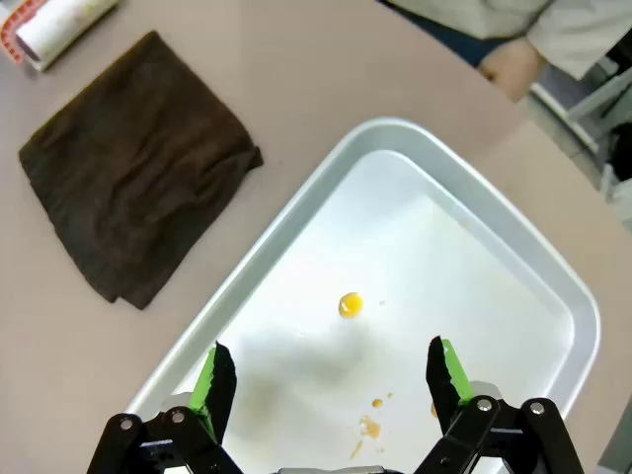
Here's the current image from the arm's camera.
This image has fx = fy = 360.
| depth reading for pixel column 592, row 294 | 29 centimetres. |
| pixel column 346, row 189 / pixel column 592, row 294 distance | 28 centimetres. |
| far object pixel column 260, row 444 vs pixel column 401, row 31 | Pixel column 401, row 31. |
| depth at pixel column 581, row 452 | 26 centimetres. |
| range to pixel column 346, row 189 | 26 centimetres. |
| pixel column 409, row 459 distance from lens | 24 centimetres. |
